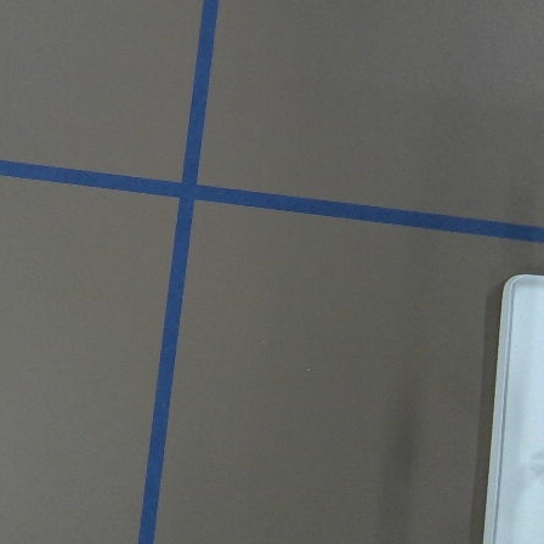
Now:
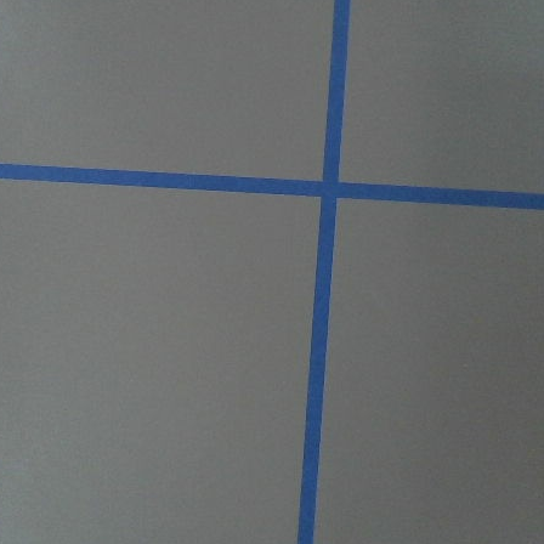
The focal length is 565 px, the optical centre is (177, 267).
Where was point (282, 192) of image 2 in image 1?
[142, 191]
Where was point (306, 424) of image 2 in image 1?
[153, 420]
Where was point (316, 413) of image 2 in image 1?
[163, 409]
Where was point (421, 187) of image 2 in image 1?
[275, 194]
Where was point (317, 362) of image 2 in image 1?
[167, 359]
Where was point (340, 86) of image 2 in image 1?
[203, 92]
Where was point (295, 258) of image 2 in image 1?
[151, 256]
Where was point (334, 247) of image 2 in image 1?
[189, 247]
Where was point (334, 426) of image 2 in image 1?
[180, 423]
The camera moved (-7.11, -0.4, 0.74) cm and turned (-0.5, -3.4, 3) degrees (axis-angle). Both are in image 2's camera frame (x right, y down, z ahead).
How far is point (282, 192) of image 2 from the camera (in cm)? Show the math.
Same point in image 1: (142, 191)
Lens distortion: small
With the camera's turn undone = (142, 191) rotated by (0.5, 3.4, -3) degrees = (171, 187)
Shift in x = 171 − 282 = -111 px
Pixels from centre = 171 − 177 = -6 px
Depth = (focal length × move right − pixels from centre × move ahead) ÷ shift = (565 × (-7.11) − (-6) × 0.74) ÷ (-111) = (-4017.15 − (-4.44)) ÷ (-111) = -4012.71 ÷ (-111) = 36.2 cm
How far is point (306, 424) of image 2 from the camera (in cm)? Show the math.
Same point in image 1: (153, 420)
Lens distortion: small
With the camera's turn undone = (153, 420) rotated by (0.5, 3.4, -3) degrees = (194, 415)
Shift in x = 194 − 306 = -112 px
Pixels from centre = 194 − 177 = 17 px
Depth = (focal length × move right − pixels from centre × move ahead) ÷ shift = (565 × (-7.11) − 17 × 0.74) ÷ (-112) = (-4017.15 − 12.58) ÷ (-112) = -4029.73 ÷ (-112) = 36.0 cm
